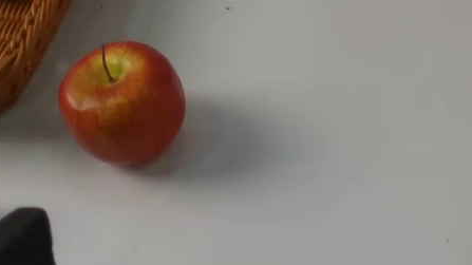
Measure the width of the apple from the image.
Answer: About 79 mm.
